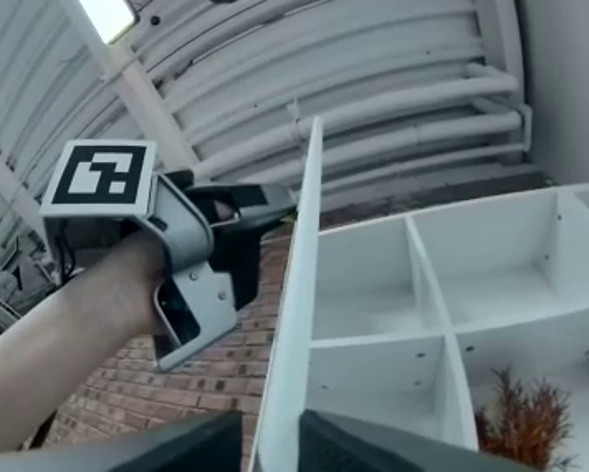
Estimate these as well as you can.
Input: Could you estimate how far the spot at (158, 139) is from the camera?
1) 286.2 cm
2) 133.2 cm
Output: 2
Input: distance from the spot at (336, 229) to the spot at (85, 101)?
1) 193.6 cm
2) 329.3 cm
Output: 1
Input: what is distance of the spot at (336, 229) to the camera
1) 35.6 cm
2) 63.2 cm
3) 11.3 cm
4) 20.0 cm
Output: 2
Input: Camera-to-spot at (143, 368) range?
1) 85.4 cm
2) 25.5 cm
3) 46.7 cm
Output: 1
